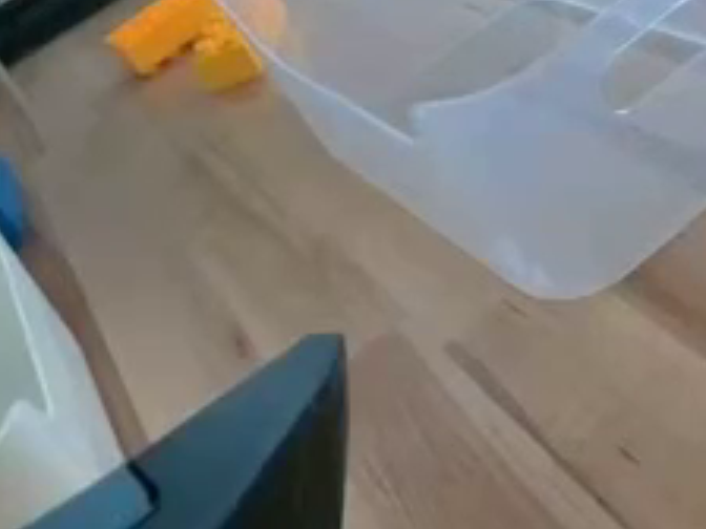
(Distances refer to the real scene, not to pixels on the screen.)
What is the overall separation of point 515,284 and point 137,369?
0.140m

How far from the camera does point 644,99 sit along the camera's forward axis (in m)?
0.265

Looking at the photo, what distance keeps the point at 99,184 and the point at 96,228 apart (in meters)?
0.041

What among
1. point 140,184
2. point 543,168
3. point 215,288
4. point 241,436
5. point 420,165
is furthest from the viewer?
point 140,184

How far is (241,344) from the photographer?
35.2 centimetres

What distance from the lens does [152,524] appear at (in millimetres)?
68

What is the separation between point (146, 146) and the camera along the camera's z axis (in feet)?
1.647

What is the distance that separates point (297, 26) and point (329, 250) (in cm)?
12.4

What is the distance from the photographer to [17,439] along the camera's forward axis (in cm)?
23.2

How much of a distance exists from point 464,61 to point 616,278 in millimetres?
164

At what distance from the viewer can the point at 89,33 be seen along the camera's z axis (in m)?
0.670

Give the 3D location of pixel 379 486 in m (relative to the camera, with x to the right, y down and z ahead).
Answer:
(0.008, 0.059, 0.279)

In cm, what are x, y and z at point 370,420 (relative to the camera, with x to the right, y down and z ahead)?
(0.6, 4.5, 29.9)

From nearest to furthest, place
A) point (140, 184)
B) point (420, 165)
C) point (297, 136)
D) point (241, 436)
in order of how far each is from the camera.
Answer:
point (241, 436) < point (420, 165) < point (297, 136) < point (140, 184)

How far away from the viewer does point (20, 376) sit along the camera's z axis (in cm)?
39.5

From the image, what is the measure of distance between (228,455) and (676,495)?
183 millimetres

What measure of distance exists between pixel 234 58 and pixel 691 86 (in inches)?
11.05

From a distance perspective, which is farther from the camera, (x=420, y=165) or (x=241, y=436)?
(x=420, y=165)

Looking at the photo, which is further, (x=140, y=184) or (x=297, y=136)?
(x=140, y=184)

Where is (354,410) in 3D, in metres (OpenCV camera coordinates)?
(0.001, 0.043, 0.304)

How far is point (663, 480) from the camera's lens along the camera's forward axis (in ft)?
0.787

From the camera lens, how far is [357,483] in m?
0.283
